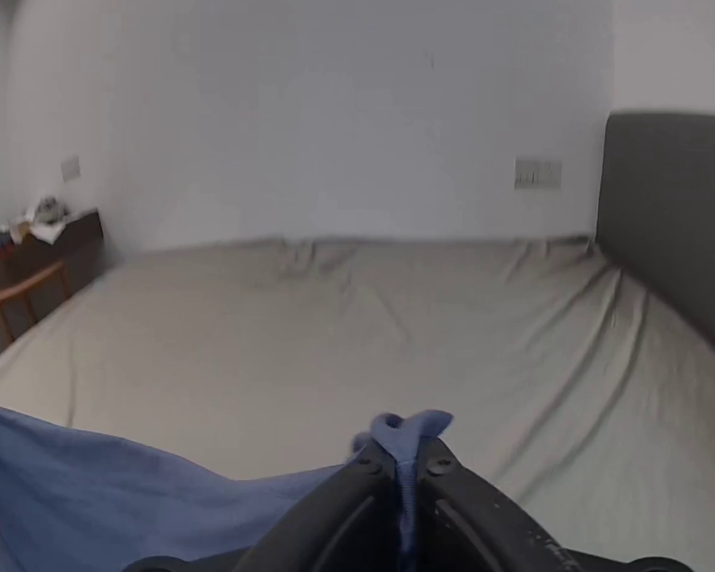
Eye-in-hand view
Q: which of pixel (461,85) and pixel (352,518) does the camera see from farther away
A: pixel (461,85)
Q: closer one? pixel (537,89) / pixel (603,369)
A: pixel (603,369)
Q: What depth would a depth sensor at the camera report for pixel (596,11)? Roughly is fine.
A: around 0.78 metres
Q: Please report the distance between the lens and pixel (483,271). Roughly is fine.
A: around 0.96 metres
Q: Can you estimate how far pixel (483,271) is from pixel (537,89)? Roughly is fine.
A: around 0.69 metres
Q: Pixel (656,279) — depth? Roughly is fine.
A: around 0.71 metres
